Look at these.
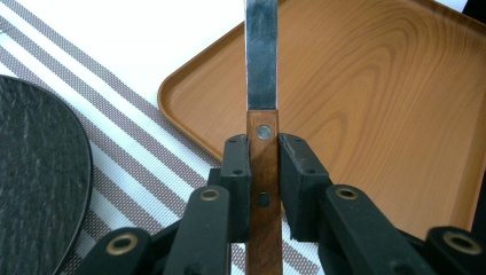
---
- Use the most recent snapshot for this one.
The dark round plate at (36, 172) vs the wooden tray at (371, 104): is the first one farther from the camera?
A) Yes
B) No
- B
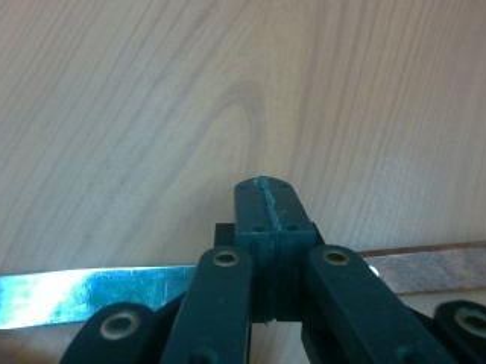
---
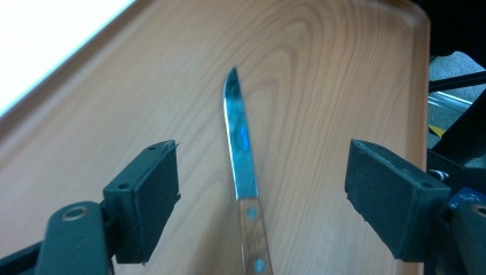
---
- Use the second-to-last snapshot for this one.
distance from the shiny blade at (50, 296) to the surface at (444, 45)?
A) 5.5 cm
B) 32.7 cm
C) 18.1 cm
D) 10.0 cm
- C
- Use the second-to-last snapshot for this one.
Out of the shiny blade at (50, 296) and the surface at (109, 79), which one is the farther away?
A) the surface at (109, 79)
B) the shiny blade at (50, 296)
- A
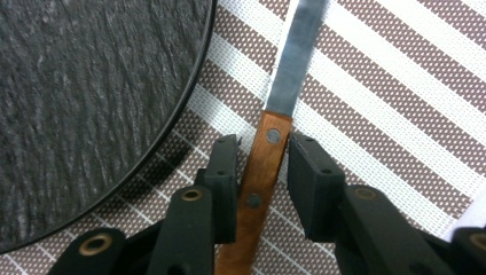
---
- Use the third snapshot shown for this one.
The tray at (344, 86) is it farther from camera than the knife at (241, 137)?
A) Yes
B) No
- A
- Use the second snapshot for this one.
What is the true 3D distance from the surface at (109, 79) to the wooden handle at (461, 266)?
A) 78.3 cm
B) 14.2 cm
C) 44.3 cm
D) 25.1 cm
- B
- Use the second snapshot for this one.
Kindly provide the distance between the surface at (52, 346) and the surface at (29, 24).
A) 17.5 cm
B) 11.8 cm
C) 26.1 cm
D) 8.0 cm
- B
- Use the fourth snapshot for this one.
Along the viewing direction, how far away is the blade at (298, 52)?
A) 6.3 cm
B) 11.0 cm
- B
